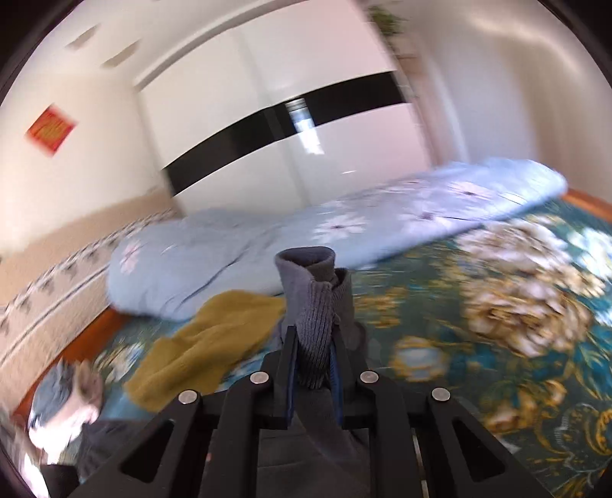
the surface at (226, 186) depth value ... 157.9 cm
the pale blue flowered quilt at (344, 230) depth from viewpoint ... 65.4 cm
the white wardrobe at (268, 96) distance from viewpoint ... 128.3 cm
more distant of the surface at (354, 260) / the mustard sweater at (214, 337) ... The surface at (354, 260)
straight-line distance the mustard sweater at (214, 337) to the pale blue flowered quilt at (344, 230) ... 44.2 cm
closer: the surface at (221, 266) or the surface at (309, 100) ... The surface at (221, 266)
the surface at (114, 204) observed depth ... 99.3 cm
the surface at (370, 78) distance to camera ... 117.5 cm
